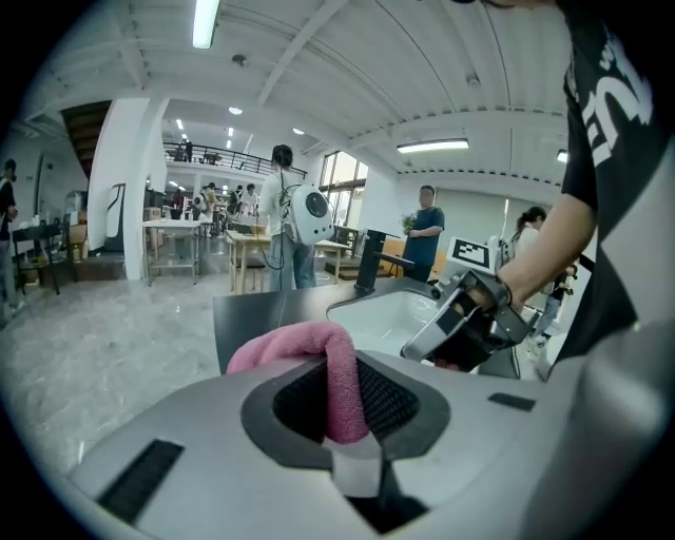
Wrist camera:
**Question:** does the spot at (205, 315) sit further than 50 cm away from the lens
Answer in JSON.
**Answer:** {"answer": true}

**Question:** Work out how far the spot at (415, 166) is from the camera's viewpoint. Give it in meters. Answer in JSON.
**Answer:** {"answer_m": 3.288}

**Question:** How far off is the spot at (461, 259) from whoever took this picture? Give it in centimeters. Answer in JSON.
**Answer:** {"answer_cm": 17.4}

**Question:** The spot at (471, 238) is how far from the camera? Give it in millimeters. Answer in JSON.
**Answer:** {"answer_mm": 2968}

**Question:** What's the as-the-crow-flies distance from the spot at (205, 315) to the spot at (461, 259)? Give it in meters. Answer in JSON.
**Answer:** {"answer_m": 1.856}

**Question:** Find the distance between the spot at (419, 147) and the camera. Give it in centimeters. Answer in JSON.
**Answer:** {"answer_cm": 201.3}

